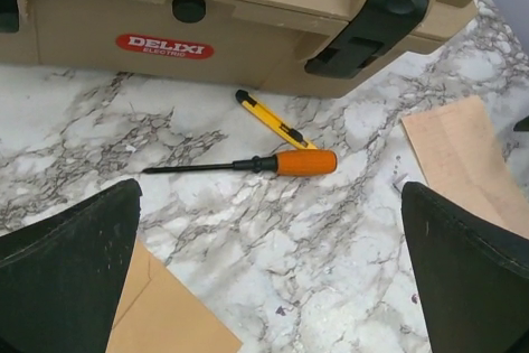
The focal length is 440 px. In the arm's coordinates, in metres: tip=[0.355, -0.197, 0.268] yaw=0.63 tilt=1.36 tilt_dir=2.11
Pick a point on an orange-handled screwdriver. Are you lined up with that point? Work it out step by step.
Orange-handled screwdriver: at (300, 161)
Spot straight below the gripper: (153, 286)
Error right in the image ≈ 0.120 m
Error up in the image ≈ 0.120 m
Image right, in the arm's axes = (cos(yaw), sin(yaw)) = (cos(0.63), sin(0.63)) = (0.808, 0.589)
Image up, in the arm's axes = (-sin(yaw), cos(yaw)) = (-0.589, 0.808)
Move = error right * image right + error up * image up = 0.120 * (0.808, 0.589) + 0.120 * (-0.589, 0.808) = (0.026, 0.168) m
Goal = tip + move = (0.355, -0.197) + (0.026, 0.168) = (0.381, -0.029) m
Length of the move = sqrt(0.026^2 + 0.168^2) = 0.170 m
Lined up (within 0.02 m)? 0.170 >= 0.02, so no
